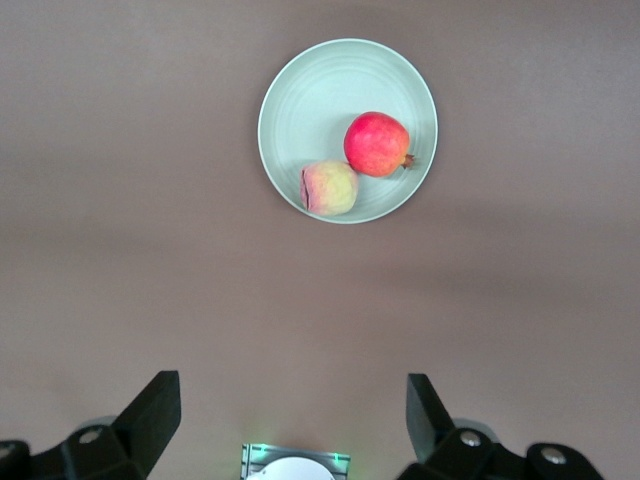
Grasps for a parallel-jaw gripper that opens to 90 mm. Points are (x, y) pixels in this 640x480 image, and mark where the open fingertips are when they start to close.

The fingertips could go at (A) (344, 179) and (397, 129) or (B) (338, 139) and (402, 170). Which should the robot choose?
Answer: B

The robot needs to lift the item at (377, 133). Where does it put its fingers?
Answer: [[369, 106], [370, 180]]

